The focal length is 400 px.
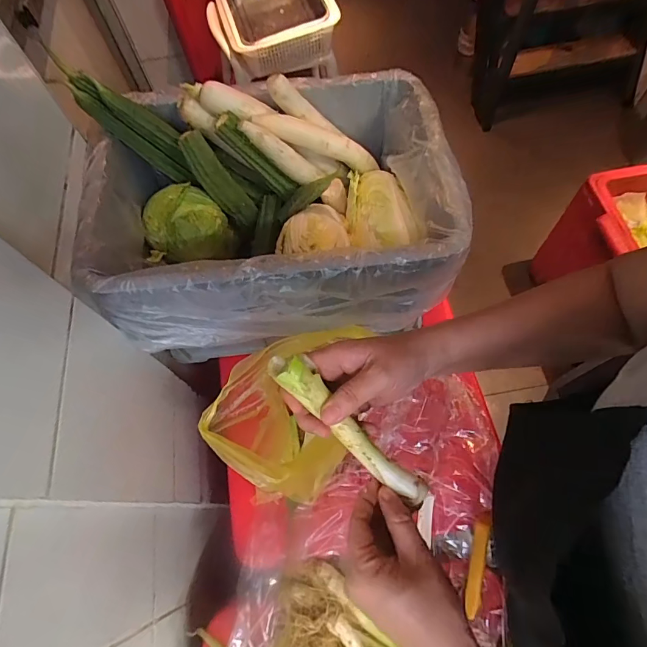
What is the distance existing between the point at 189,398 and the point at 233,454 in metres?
0.363

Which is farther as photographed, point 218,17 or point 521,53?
point 521,53

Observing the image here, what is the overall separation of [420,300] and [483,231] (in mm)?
1443

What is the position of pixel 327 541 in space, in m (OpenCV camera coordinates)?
(0.006, 0.349, 0.636)

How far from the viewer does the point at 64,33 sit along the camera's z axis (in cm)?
137.3

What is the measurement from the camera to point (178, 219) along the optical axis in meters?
0.659

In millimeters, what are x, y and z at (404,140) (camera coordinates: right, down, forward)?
(135, -307, 667)

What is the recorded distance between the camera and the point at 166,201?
0.672 m

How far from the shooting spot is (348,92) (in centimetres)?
69.0

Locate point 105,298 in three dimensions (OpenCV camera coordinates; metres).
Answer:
(-0.284, -0.033, 0.518)

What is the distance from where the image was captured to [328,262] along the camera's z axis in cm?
51.1

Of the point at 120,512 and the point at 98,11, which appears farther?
the point at 98,11

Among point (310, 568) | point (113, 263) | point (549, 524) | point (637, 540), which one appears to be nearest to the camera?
point (637, 540)

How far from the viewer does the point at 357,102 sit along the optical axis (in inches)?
28.02

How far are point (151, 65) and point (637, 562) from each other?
7.197 feet

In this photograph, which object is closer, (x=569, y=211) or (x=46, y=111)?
(x=46, y=111)

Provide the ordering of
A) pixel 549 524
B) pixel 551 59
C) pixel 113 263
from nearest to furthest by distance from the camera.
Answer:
pixel 549 524 → pixel 113 263 → pixel 551 59

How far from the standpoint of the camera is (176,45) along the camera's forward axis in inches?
67.14

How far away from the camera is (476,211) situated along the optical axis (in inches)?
69.79

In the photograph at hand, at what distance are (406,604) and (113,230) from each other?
1.862 ft

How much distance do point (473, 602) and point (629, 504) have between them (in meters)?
0.511

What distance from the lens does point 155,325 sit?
21.29 inches

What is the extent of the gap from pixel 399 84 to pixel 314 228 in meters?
0.286
